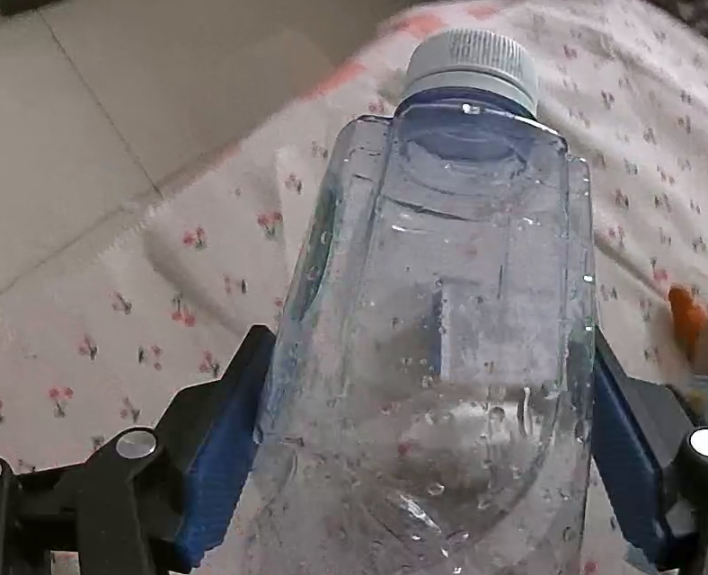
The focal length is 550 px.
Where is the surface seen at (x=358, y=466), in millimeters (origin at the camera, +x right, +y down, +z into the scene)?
(0, 30, 89)

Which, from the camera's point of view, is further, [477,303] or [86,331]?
[86,331]

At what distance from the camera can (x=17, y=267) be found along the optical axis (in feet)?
1.843

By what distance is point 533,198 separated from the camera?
10.7 cm

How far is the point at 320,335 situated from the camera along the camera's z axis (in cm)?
10.0

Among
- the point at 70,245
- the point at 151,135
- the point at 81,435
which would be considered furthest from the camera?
the point at 151,135

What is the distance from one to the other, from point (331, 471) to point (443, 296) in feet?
0.121

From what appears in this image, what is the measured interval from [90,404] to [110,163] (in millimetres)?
468

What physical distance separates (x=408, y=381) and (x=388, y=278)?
0.020 metres

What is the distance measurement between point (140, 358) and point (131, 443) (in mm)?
202

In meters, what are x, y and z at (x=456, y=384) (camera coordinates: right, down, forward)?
(0.017, 0.017, 0.092)

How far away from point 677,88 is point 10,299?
71.2 centimetres

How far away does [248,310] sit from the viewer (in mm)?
284

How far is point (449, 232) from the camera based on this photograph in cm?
10.4

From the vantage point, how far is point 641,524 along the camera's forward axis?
0.070 meters

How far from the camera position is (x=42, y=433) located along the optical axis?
244 mm

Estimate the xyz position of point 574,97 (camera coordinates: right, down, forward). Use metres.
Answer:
(0.165, -0.141, 0.377)

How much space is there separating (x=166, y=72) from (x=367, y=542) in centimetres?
76.7

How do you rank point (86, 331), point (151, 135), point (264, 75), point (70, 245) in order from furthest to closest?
point (264, 75)
point (151, 135)
point (70, 245)
point (86, 331)

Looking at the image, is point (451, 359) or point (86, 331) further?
point (86, 331)

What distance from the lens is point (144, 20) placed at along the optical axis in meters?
0.766

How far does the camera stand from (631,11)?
0.456 metres

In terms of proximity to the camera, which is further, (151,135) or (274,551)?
(151,135)
